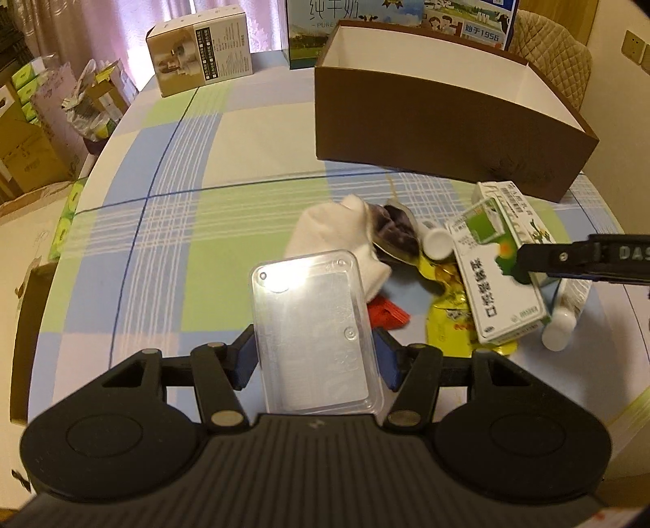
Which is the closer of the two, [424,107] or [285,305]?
[285,305]

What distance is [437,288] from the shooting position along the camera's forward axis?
10.03 inches

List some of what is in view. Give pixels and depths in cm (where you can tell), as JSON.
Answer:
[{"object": "clear plastic case", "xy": [311, 329]}, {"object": "brown box", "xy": [443, 122], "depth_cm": 27.2}, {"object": "table", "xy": [171, 228], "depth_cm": 30.0}]

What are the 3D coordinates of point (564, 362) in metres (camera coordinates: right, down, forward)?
(0.235, 0.098, 0.204)

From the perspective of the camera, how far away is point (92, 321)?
0.235m

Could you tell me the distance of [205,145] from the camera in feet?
1.232

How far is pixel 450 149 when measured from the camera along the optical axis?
298 mm

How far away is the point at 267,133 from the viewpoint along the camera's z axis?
1.260 ft

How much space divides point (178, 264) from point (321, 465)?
265mm

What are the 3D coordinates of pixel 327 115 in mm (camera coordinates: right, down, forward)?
(11, -151, 295)

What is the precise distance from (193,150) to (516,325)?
413mm

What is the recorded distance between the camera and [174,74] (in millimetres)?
437

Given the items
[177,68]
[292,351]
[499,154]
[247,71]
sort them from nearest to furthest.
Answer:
[292,351], [499,154], [177,68], [247,71]

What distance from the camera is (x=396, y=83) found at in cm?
24.7

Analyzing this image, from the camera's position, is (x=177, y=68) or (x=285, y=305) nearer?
(x=285, y=305)

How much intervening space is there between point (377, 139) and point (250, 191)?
152 millimetres

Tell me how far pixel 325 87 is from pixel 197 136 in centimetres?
21.9

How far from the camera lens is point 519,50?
1.670 feet
